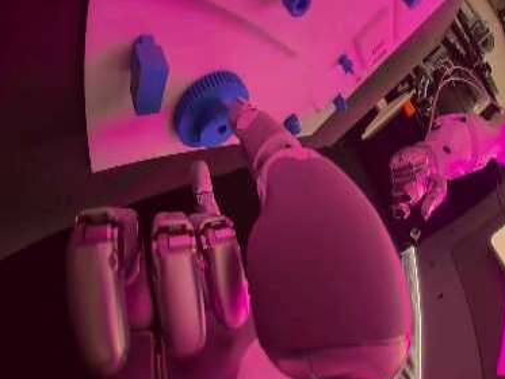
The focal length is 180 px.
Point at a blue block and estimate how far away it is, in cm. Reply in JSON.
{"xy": [149, 73], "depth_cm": 5.9}
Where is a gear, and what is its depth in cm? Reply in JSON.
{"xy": [211, 107], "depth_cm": 11.6}
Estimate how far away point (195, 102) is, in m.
0.109
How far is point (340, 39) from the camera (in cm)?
14.6
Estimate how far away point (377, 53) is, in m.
0.192
